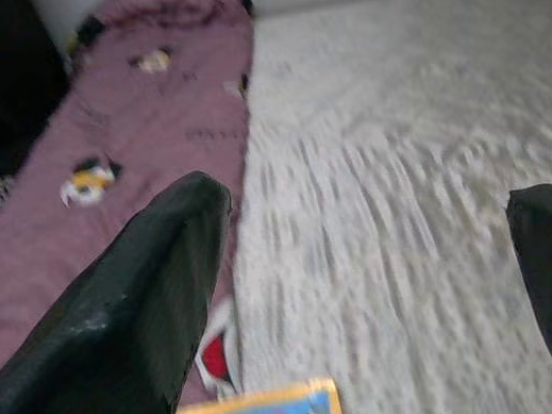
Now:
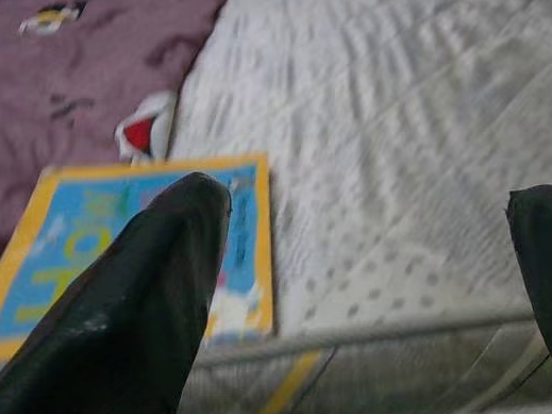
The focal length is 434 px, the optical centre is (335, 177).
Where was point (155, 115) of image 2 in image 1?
[224, 329]
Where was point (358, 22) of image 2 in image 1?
[377, 177]
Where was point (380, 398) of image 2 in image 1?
out of view
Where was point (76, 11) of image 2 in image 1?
[110, 172]
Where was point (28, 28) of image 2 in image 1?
[70, 198]
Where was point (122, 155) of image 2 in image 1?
[208, 386]
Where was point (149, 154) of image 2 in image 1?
[229, 382]
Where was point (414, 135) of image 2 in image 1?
[453, 336]
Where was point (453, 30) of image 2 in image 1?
[464, 185]
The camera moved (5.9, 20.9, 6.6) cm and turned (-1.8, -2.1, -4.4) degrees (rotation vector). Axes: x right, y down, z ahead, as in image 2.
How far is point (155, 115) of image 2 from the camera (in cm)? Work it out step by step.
Match in image 1: (224, 329)
Lens distortion: small
Without the rotation = (224, 329) rotated by (1.8, 2.1, 4.4) degrees = (231, 304)
Disparity in y = 304 − 115 = 189 px
Pixels from centre = 304 − 177 = 127 px
Depth = (focal length × move down − pixels from centre × move ahead) ÷ disparity = (434 × 20.9 − 127 × 6.6) ÷ 189 = (9070.6 − 838.2) ÷ 189 = 8232.4 ÷ 189 = 43.6 cm
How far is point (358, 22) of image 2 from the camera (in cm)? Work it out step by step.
Match in image 1: (377, 177)
Lens distortion: small
Without the rotation = (377, 177) rotated by (1.8, 2.1, 4.4) degrees = (394, 167)
Disparity in y = 167 − 22 = 145 px
Pixels from centre = 167 − 177 = -10 px
Depth = (focal length × move down − pixels from centre × move ahead) ÷ disparity = (434 × 20.9 − (-10) × 6.6) ÷ 145 = (9070.6 − (-66)) ÷ 145 = 9136.6 ÷ 145 = 63.0 cm
